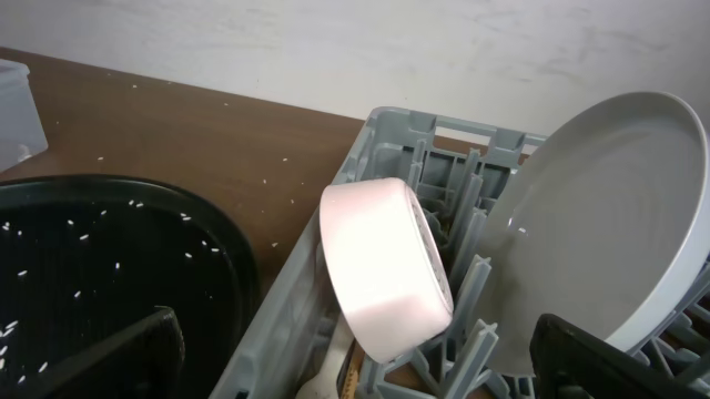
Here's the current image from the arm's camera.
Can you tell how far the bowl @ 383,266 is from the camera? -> 19.3 centimetres
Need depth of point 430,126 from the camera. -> 41.2 centimetres
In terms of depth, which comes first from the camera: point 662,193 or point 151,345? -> point 151,345
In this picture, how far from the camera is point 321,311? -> 25.9 centimetres
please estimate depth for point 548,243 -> 23.6 centimetres
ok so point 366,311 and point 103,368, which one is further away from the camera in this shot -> point 366,311
